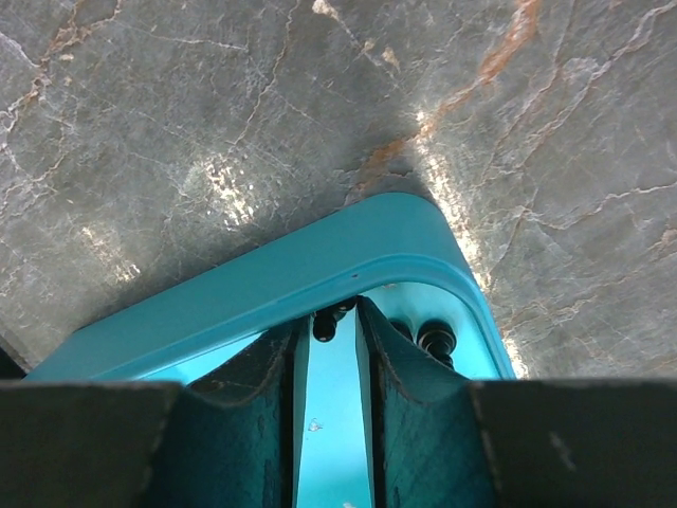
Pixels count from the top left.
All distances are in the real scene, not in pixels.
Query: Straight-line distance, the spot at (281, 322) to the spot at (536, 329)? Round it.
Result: Around 11 centimeters
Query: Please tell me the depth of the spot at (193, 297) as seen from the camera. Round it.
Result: Around 14 centimeters
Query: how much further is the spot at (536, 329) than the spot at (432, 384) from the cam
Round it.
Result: Around 9 centimeters
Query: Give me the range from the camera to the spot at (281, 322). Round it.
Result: Around 10 centimeters
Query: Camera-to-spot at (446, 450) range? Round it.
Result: Around 4 centimeters
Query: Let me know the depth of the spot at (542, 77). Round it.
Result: Around 13 centimeters
